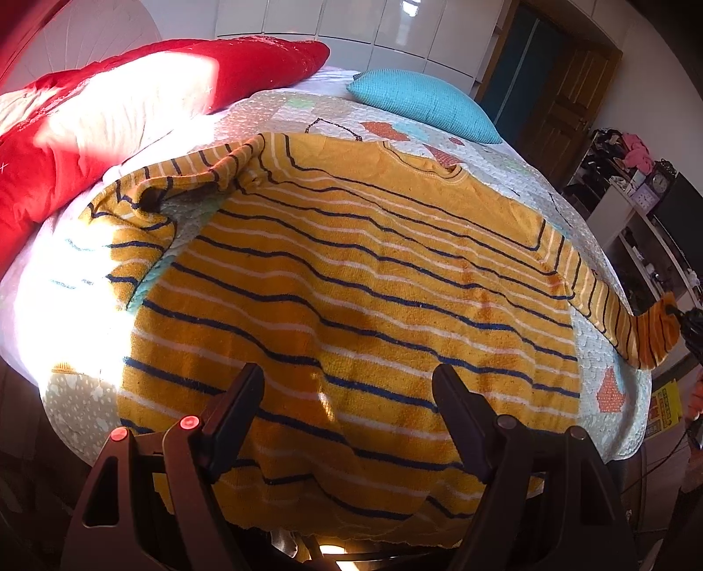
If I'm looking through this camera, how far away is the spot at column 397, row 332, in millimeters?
187 millimeters
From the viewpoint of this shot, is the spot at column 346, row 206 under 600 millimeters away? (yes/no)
yes
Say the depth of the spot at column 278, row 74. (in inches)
21.1 inches
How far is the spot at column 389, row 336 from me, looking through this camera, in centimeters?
18.2 centimeters
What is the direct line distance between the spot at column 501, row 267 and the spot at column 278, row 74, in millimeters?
723 millimeters
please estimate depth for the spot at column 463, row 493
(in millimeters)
126 millimeters
